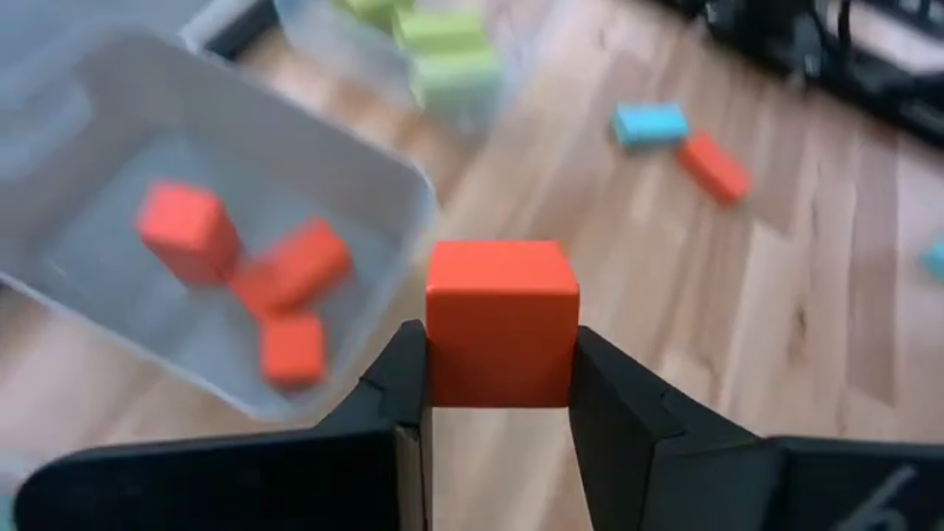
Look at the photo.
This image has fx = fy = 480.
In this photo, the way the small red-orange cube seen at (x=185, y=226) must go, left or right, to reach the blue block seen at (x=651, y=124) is right.
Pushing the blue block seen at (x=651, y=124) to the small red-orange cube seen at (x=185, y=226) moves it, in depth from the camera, closer
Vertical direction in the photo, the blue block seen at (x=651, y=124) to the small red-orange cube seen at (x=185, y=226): down.
